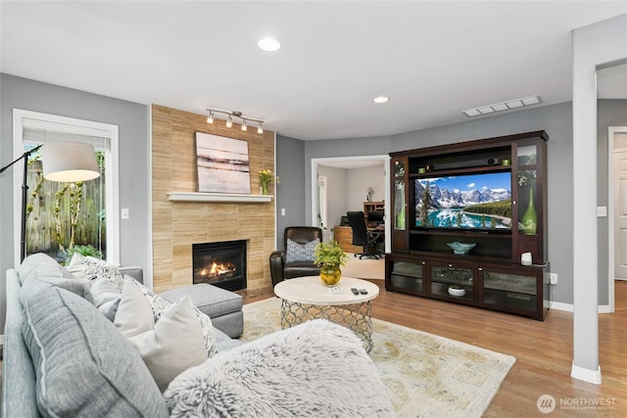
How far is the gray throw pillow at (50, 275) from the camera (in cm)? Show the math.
Opposite edges: (17, 271), (89, 285)
True span ≈ 37.8 cm
Apparent span = √((89 - 17)² + (285 - 271)²) = 73 px
Focal length ≈ 320 px
Depth = focal length · true span / apparent span = 320 · 37.8 / 73 = 165.7 cm
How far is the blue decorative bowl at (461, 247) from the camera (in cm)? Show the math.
Opposite edges: (446, 243), (475, 246)
True span ≈ 38.9 cm
Apparent span = √((475 - 446)² + (246 - 243)²) = 29 px
Depth = focal length · true span / apparent span = 320 · 38.9 / 29 = 429.2 cm
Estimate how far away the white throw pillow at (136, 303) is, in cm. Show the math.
Opposite edges: (128, 276), (128, 338)
True span ≈ 24.0 cm
Apparent span = 338 - 276 = 62 px
Depth = focal length · true span / apparent span = 320 · 24.0 / 62 = 123.9 cm
